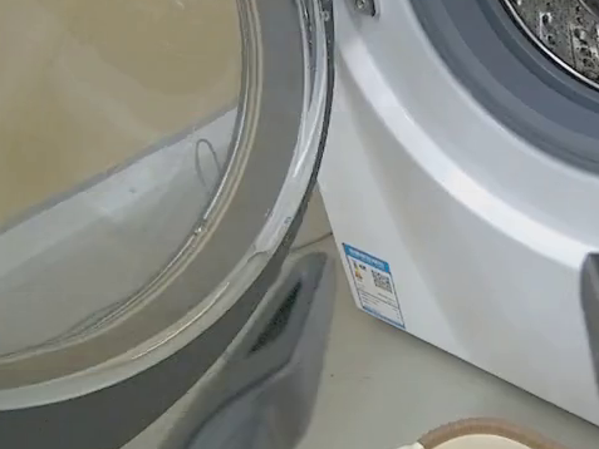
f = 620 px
**Question:** So how much further back is the point at x=499, y=408 than the point at x=543, y=291, then in centimeters? Answer in JSON.
**Answer:** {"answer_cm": 13.0}

**Question:** So how much further back is the point at x=461, y=336 than the point at x=438, y=210, then in centimeters? Answer in JSON.
**Answer:** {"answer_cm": 9.5}

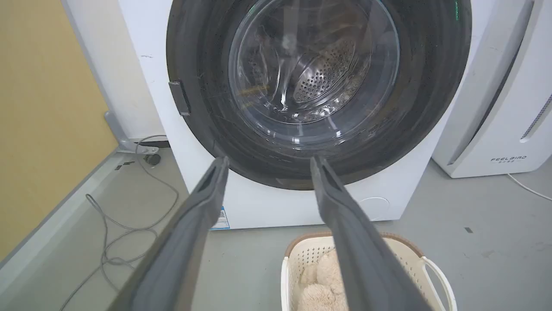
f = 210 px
**Question:** So how much further back is the yellow wall panel @ x=43, y=108 than the point at x=248, y=53, then in centimeters? Answer in JSON.
**Answer:** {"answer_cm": 28.4}

**Question:** So how much further back is the point at x=39, y=211 than the point at x=219, y=130, then in centimeters? Answer in JSON.
**Answer:** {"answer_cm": 23.9}

